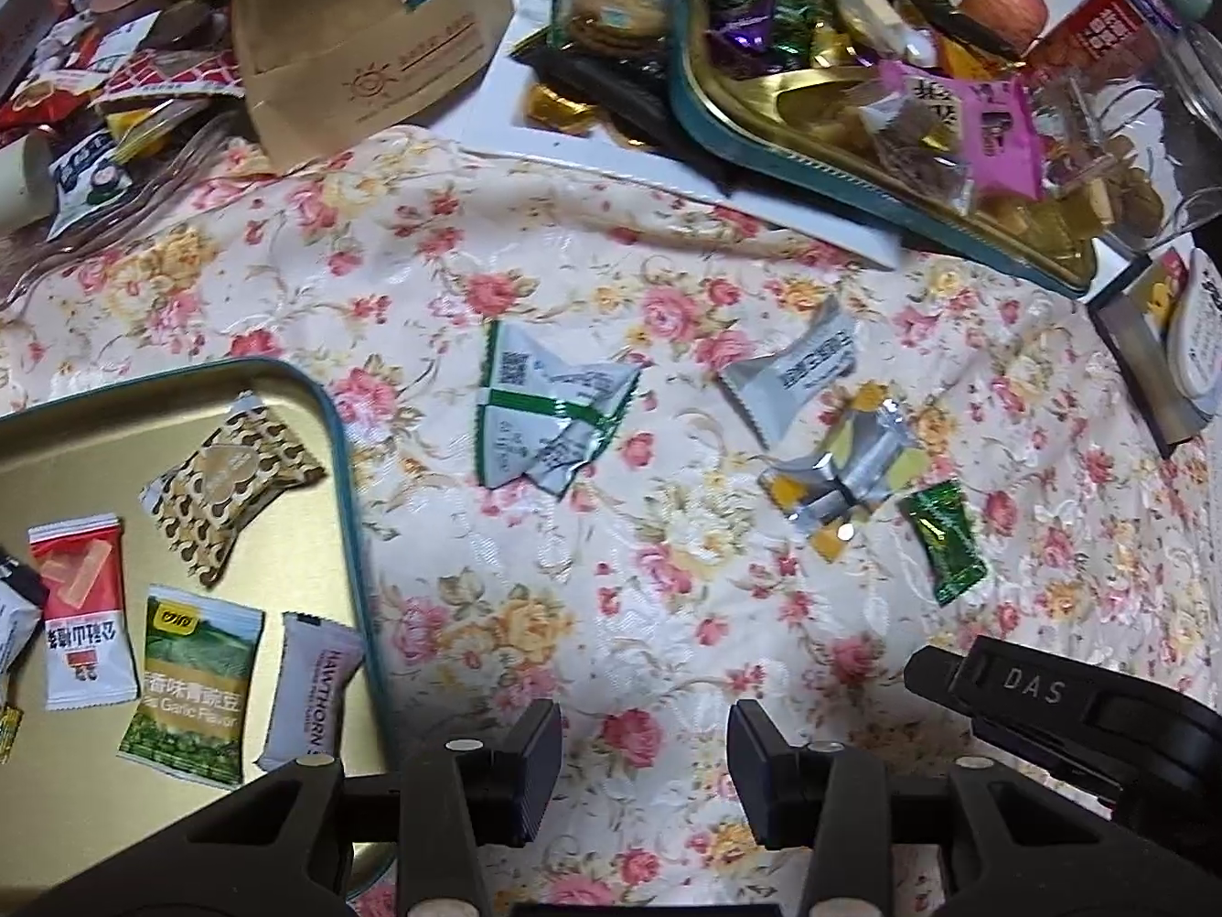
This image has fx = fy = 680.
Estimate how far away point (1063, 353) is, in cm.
35.1
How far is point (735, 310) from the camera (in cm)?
30.3
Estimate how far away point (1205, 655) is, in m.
0.36
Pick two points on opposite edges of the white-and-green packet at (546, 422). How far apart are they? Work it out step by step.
Physical size ≈ 5.3 cm
Edges: (484, 399), (607, 445)
Apparent size = sqrt((607 - 484)^2 + (445 - 399)^2) = 131 px
